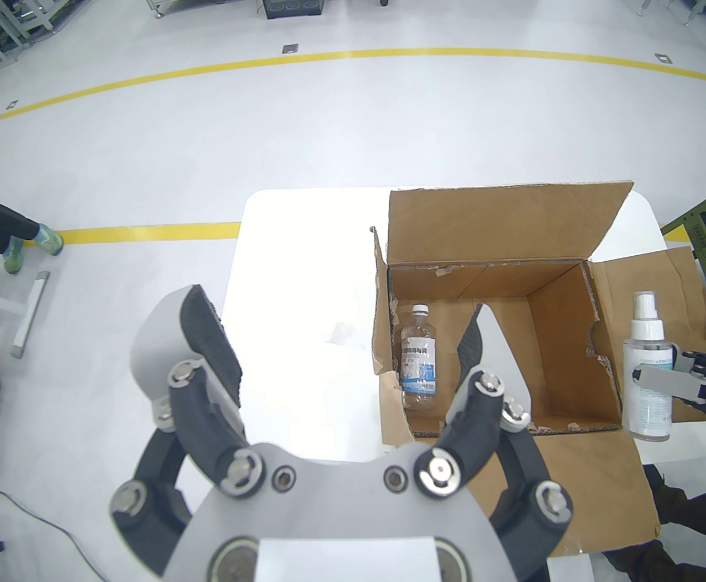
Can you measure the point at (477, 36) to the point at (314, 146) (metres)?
1.537 m
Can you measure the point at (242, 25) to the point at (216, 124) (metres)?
1.193 m
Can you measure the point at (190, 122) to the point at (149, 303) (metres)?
1.251 m
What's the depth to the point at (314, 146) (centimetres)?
150.7 cm
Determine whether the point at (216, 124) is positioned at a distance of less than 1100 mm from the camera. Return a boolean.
false
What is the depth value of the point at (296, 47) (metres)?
1.842 m
